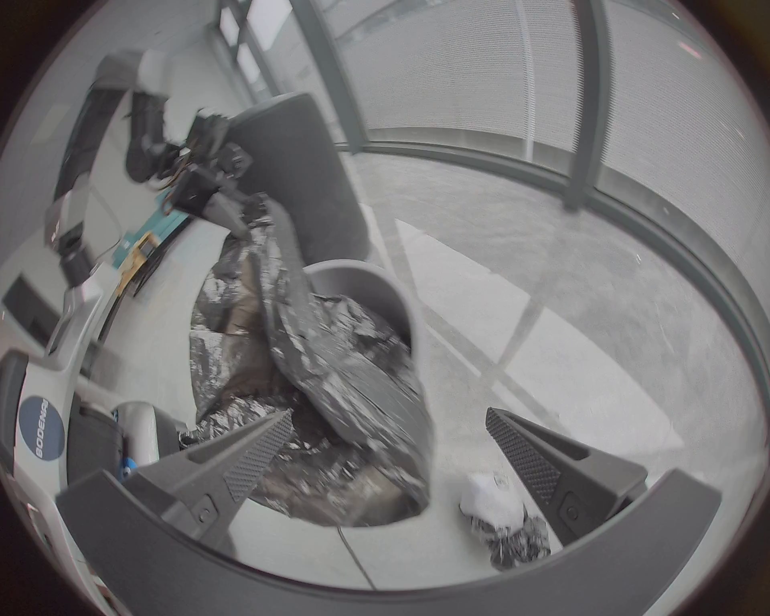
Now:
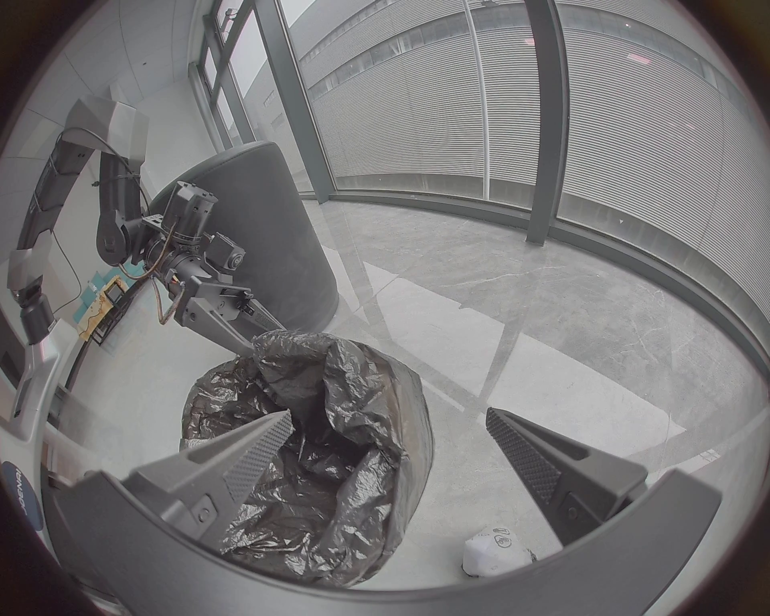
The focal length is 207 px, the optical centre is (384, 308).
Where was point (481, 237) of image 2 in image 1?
[516, 197]
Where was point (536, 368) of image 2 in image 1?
[554, 329]
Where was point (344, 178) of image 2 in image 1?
[377, 130]
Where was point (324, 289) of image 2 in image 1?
[356, 235]
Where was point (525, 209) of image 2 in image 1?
[564, 175]
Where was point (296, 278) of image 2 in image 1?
[331, 222]
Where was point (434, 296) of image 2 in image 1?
[463, 250]
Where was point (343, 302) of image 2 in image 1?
[374, 249]
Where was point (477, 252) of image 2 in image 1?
[510, 212]
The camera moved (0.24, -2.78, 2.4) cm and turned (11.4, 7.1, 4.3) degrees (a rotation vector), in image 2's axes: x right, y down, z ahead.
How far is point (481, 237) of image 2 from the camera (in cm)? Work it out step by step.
Same point in image 1: (516, 197)
Lens distortion: too large to triangulate
Depth ≈ 64.5 cm
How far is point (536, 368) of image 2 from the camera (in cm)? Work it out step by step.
Same point in image 1: (554, 329)
Lens distortion: too large to triangulate
Depth ≈ 32.3 cm
